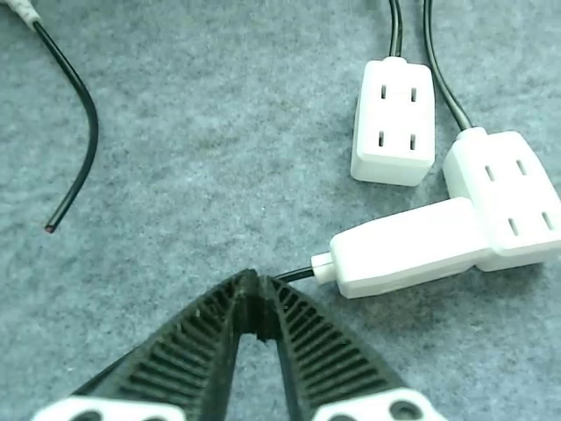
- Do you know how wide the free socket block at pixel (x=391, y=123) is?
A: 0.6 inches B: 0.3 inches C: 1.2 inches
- C
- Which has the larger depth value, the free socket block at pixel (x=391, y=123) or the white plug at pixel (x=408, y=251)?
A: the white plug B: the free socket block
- B
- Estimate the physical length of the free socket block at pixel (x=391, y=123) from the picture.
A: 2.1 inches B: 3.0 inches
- A
